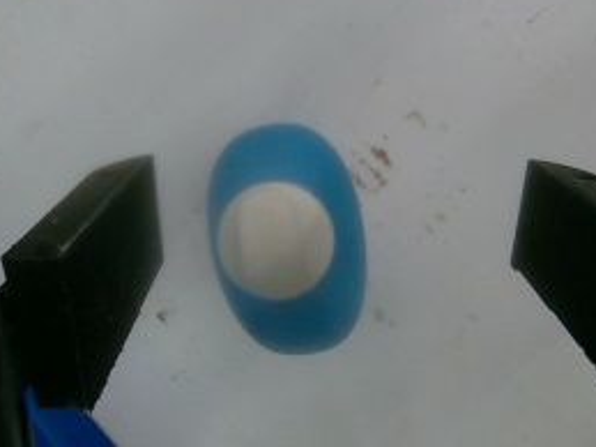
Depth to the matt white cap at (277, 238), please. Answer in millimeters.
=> The matt white cap at (277, 238) appears at a camera distance of 131 mm.
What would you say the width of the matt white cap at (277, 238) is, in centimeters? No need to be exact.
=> Edge to edge, the matt white cap at (277, 238) spans 3 cm.
